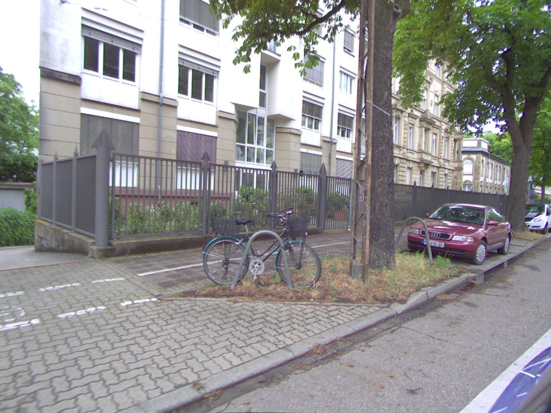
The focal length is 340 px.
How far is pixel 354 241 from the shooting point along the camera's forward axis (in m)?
5.70

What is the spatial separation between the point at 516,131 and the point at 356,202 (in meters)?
12.5

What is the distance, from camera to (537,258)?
32.4 feet

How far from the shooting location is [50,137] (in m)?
10.8

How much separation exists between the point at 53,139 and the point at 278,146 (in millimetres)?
11357

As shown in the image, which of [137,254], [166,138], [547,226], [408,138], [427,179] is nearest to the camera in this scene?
[137,254]

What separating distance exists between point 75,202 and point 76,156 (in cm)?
106

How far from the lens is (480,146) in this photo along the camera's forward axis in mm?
48135

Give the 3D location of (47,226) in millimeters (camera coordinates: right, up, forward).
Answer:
(-6362, -533, 9190)

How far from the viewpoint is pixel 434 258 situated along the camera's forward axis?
8.85 meters

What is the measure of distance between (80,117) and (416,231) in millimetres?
11325

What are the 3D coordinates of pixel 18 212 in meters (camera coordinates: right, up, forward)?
(-14.39, -0.33, 18.37)

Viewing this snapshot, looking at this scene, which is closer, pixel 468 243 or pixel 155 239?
pixel 155 239

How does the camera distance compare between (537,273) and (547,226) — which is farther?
(547,226)

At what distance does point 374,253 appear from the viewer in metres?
6.26

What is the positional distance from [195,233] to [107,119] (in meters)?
6.54

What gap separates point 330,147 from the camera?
22.2 meters

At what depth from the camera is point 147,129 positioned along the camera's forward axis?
13221 millimetres

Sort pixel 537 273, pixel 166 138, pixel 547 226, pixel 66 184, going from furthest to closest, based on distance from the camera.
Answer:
pixel 547 226, pixel 166 138, pixel 66 184, pixel 537 273

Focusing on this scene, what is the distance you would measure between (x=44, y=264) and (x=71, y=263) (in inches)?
16.9

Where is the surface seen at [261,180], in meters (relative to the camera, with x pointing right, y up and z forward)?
(-0.42, 0.73, 9.88)

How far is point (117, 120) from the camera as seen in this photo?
1241cm

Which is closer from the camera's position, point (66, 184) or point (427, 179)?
point (66, 184)
